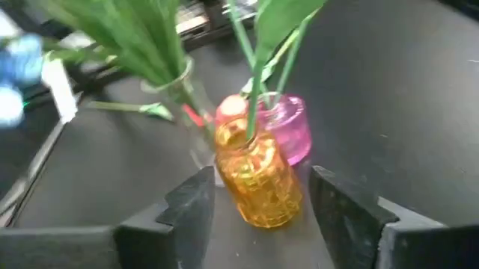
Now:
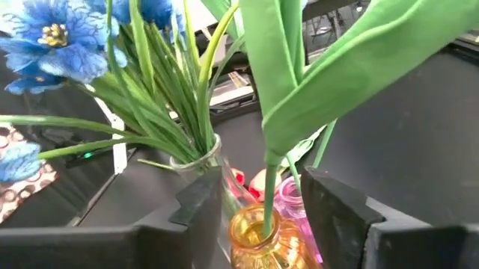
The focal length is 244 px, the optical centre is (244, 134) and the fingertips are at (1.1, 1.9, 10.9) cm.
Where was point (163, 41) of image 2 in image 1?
out of view
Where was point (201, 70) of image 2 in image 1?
out of view
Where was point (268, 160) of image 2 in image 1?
[258, 56]
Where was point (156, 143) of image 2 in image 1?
[130, 63]
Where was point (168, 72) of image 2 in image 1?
out of view
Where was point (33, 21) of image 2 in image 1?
out of view
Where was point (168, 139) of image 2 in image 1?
[141, 60]
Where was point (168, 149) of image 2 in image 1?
[142, 71]
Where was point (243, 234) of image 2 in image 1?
[226, 142]
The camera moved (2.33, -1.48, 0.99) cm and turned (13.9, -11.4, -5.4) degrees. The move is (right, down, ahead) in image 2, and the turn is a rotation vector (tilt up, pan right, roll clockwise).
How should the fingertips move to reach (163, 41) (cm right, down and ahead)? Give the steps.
Match in image 1: out of view, so can't triangulate
Depth by eye ≈ 15.2 cm
Right of the camera = (x - centre x) × depth / focal length = (163 - 244) × 15.2 / 244 = -5.0 cm
Down from the camera = (y - centre y) × depth / focal length = (41 - 134) × 15.2 / 244 = -5.8 cm
Offset = (right, down, depth) - fingertips = (-5.0, -5.8, 15.2) - (1.1, 1.9, 10.9) = (-6.1, -7.7, 4.3) cm
Between the fingers? no
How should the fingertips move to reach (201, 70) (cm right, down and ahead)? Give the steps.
Match in image 1: out of view, so can't triangulate
Depth by eye ≈ 16.2 cm
Right of the camera = (x - centre x) × depth / focal length = (201 - 244) × 16.2 / 244 = -2.9 cm
Down from the camera = (y - centre y) × depth / focal length = (70 - 134) × 16.2 / 244 = -4.2 cm
Offset = (right, down, depth) - fingertips = (-2.9, -4.2, 16.2) - (1.1, 1.9, 10.9) = (-4.0, -6.1, 5.3) cm
Between the fingers? no
